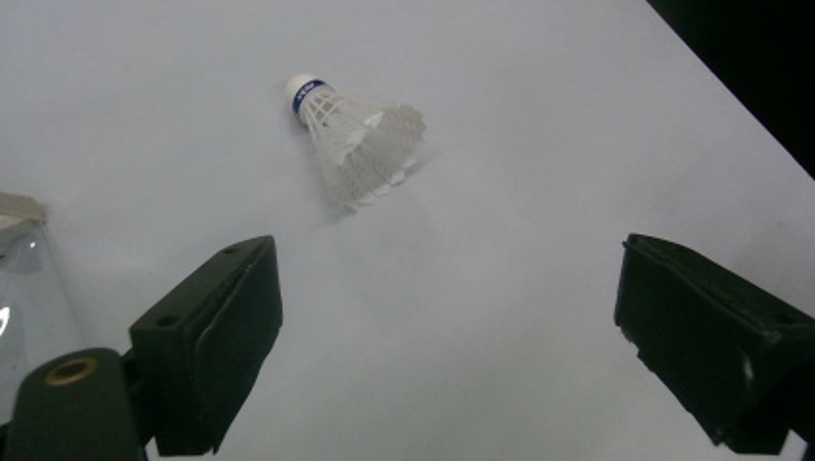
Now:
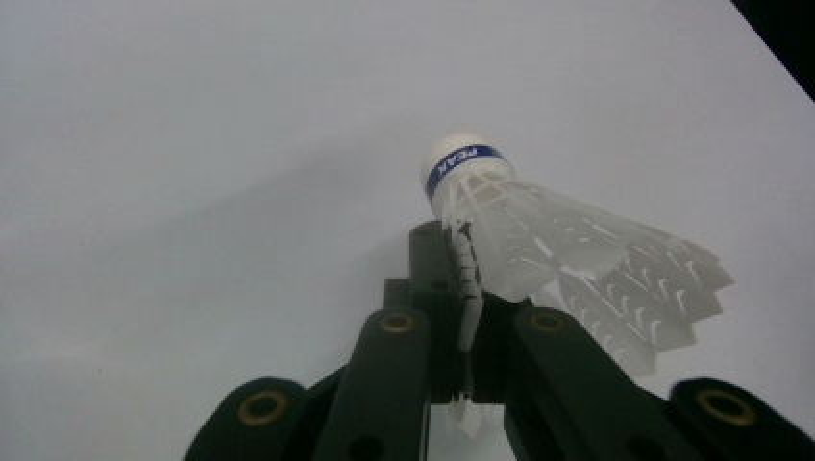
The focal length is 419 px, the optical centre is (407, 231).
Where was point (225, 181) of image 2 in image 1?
[219, 148]
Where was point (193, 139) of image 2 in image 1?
[193, 121]
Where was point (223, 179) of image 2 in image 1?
[218, 147]
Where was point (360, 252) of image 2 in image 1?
[322, 191]
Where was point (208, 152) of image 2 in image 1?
[205, 129]
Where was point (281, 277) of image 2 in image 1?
[266, 211]
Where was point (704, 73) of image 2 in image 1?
[601, 40]
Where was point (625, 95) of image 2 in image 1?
[531, 62]
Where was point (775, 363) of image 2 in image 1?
hidden
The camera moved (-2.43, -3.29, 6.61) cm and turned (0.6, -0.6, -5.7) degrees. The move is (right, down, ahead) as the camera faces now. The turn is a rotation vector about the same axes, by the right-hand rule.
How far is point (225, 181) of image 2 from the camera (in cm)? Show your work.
Same point in image 1: (219, 148)
Lens distortion: small
Corrected for the turn = (219, 148) rotated by (-0.6, 0.6, 5.7) degrees = (234, 135)
Parallax in y = 135 − 181 = -46 px
Pixels from centre = 135 − 231 = -96 px
Depth = (focal length × move down − pixels from centre × move ahead) ÷ parallax = (419 × (-3.29) − (-96) × 6.61) ÷ (-46) = (-1378.51 − (-634.56)) ÷ (-46) = -743.95 ÷ (-46) = 16.2 cm
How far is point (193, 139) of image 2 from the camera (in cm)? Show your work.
Same point in image 1: (193, 121)
Lens distortion: small
Corrected for the turn = (193, 121) rotated by (-0.6, 0.6, 5.7) degrees = (211, 106)
Parallax in y = 106 − 139 = -33 px
Pixels from centre = 106 − 231 = -125 px
Depth = (focal length × move down − pixels from centre × move ahead) ÷ parallax = (419 × (-3.29) − (-125) × 6.61) ÷ (-33) = (-1378.51 − (-826.25)) ÷ (-33) = -552.26 ÷ (-33) = 16.7 cm
